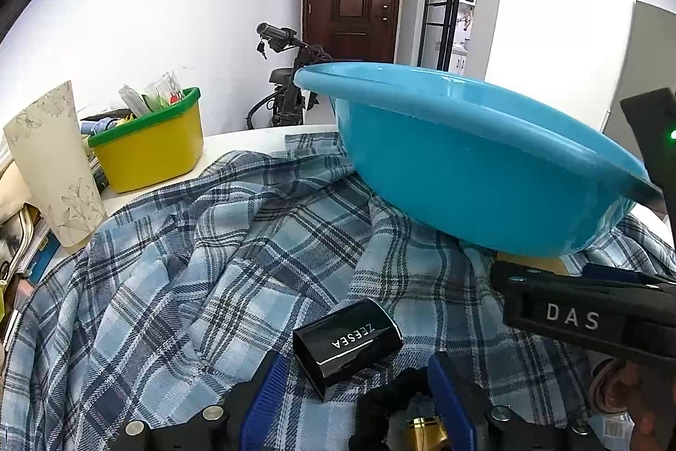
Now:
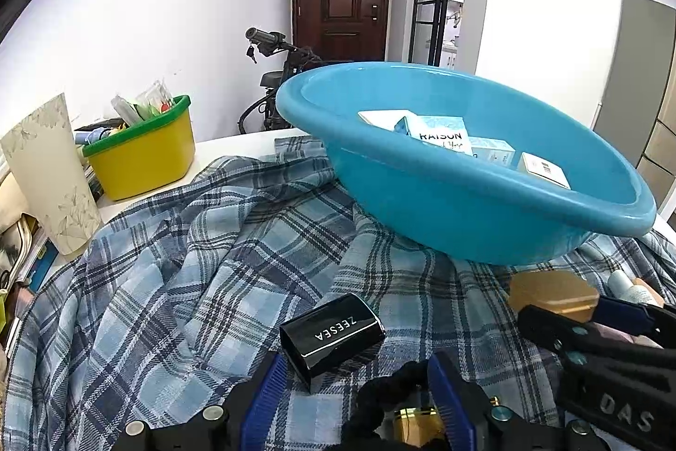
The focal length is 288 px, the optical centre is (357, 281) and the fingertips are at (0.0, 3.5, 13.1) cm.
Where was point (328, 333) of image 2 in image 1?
[345, 340]
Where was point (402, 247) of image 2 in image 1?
[419, 245]
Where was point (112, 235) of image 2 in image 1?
[116, 228]
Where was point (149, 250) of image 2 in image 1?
[154, 245]
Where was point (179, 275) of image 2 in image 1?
[185, 273]
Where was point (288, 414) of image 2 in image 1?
[299, 423]
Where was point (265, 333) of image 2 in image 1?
[275, 336]
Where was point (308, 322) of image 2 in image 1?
[323, 327]
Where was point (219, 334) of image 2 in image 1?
[226, 336]
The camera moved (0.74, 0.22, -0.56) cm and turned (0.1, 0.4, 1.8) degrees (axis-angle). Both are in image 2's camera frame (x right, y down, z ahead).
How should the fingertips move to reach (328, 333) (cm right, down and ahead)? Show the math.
Same point in image 1: (345, 340)
Lens distortion: small
Without the rotation = (345, 340) rotated by (-0.1, -0.4, -1.8) degrees = (345, 341)
Disparity in x = 345 - 328 = 17 px
Pixels from centre = 345 - 357 = -12 px
Depth = (focal length * move right - pixels from centre * move ahead) / disparity = (288 * 0.74 - (-12) * (-0.56)) / 17 = (213.12 - 6.72) / 17 = 206.4 / 17 = 12.1 cm
Right of the camera = (x - centre x) * depth / focal length = (328 - 357) * 12.1 / 288 = -1.2 cm
Down from the camera = (y - centre y) * depth / focal length = (333 - 281) * 12.1 / 288 = 2.2 cm
From the fingertips = (right, down, depth) - fingertips = (-1.2, 2.2, 12.1) - (0.0, 3.5, 13.1) = (-1.2, -1.3, -1.0) cm
If I closed now, would that point be between the fingertips? maybe
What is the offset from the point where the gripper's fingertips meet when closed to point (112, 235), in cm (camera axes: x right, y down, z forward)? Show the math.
Same point in image 1: (116, 228)
Lens distortion: too large to triangulate
Estimated depth ~ 17.7 cm
Right of the camera ~ -20.9 cm
Down from the camera ~ -4.0 cm
From the fingertips = (right, down, depth) - fingertips = (-20.9, -4.0, 17.7) - (0.0, 3.5, 13.1) = (-20.9, -7.5, 4.6) cm
If I closed now, would that point be between the fingertips? no
